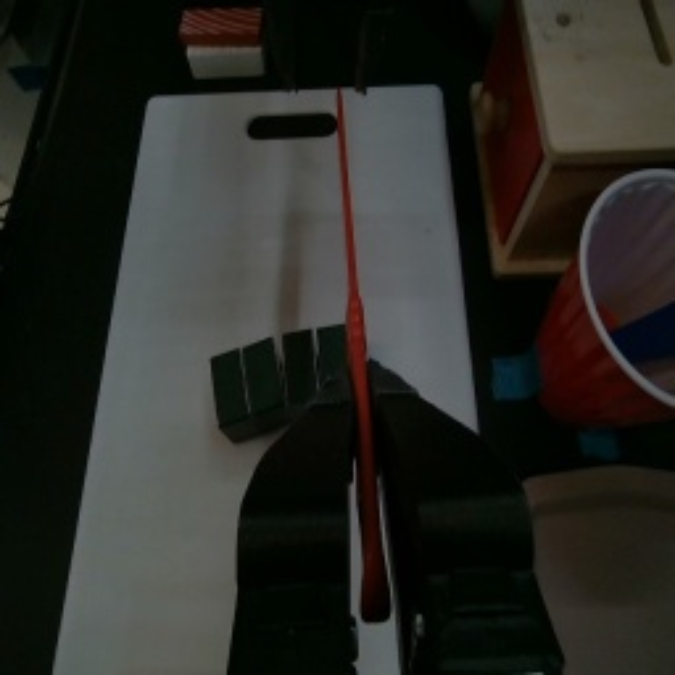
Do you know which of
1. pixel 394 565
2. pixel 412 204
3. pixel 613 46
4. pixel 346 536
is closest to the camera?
pixel 346 536

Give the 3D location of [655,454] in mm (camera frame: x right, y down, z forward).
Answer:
(210, 58, 271)

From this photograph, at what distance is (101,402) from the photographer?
0.296 metres

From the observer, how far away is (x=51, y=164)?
1.187 ft

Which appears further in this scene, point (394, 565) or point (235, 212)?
point (235, 212)

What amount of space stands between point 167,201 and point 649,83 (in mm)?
338

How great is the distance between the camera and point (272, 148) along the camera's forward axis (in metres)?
0.360

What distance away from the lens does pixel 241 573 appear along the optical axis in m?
0.070

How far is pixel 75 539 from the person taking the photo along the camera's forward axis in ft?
0.880

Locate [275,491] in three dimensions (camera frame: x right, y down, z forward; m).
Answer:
(-0.012, 0.021, 0.077)

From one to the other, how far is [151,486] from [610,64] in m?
0.336

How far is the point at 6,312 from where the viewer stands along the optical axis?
31.9cm

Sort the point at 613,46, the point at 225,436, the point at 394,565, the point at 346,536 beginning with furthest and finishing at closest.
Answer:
the point at 225,436, the point at 613,46, the point at 394,565, the point at 346,536

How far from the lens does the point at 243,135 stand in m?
0.365

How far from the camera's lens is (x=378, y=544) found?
0.315 ft

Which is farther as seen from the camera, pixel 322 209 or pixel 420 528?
pixel 322 209

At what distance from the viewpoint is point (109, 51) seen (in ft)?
1.320

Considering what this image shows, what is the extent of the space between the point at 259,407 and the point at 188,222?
0.155 m

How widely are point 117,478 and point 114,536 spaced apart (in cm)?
2.8

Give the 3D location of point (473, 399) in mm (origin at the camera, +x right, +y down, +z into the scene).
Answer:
(92, 32, 286)

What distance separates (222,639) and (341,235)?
0.746ft

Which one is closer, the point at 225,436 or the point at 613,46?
the point at 613,46

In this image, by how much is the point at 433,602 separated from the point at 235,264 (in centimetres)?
28.7
